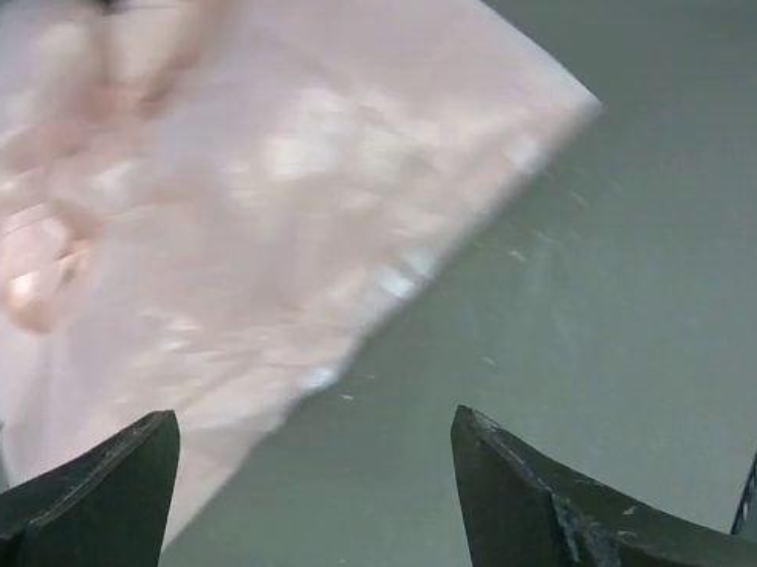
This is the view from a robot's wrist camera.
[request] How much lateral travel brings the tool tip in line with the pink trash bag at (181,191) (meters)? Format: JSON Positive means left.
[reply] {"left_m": 0.055}
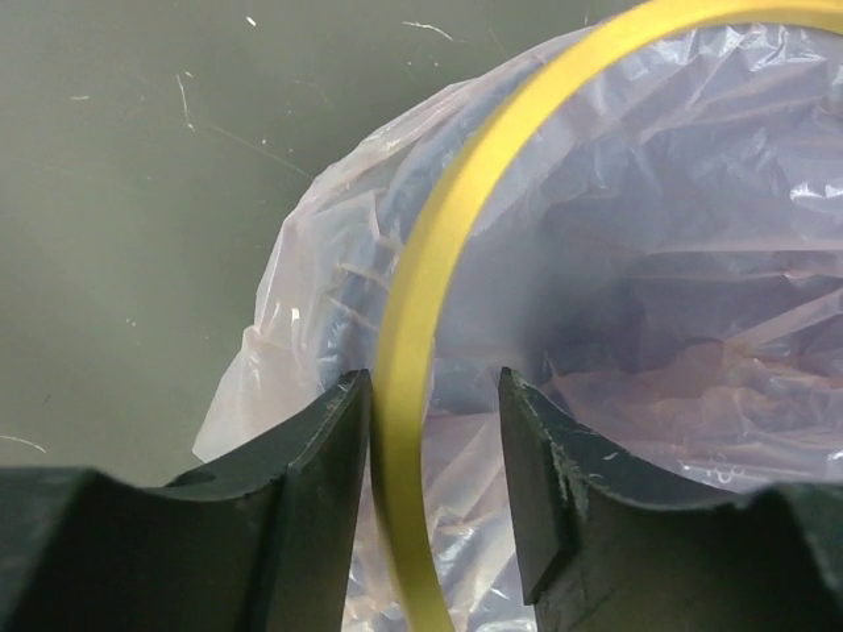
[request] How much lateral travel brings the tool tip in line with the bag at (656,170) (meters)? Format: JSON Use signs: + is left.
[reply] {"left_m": -0.086}
